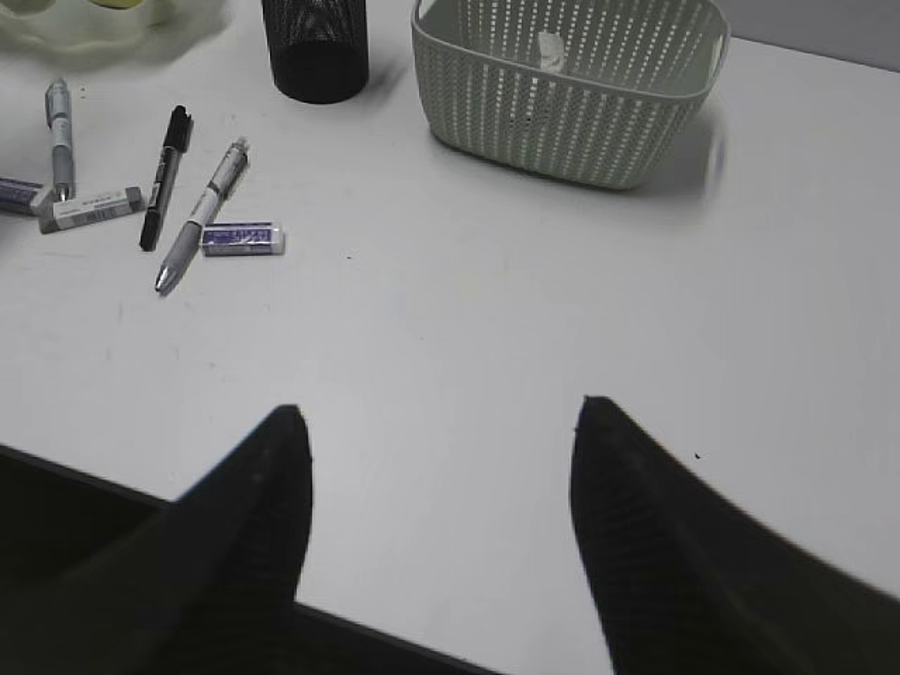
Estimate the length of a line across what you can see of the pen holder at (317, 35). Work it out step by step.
True span ≈ 7.2 cm
Edges: (270, 52), (367, 52)
Span in pixels = 367 - 270 = 97 px
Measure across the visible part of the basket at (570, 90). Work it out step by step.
True span ≈ 18.7 cm
Edges: (421, 94), (706, 94)
Span in pixels = 706 - 421 = 285 px
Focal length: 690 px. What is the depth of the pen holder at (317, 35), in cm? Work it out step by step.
Distance = focal length × true span / span in pixels = 690 × 7.2 / 97 = 51.2 cm
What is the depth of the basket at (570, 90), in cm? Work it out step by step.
Distance = focal length × true span / span in pixels = 690 × 18.7 / 285 = 45.3 cm
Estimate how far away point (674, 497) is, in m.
0.09
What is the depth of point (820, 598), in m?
0.07
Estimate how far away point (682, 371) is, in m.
0.40
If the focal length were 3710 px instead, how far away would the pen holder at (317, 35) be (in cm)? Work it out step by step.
Distance = focal length × true span / span in pixels = 3710 × 7.2 / 97 = 275.4 cm
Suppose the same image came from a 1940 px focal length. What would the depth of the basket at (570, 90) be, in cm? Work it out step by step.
Distance = focal length × true span / span in pixels = 1940 × 18.7 / 285 = 127.3 cm
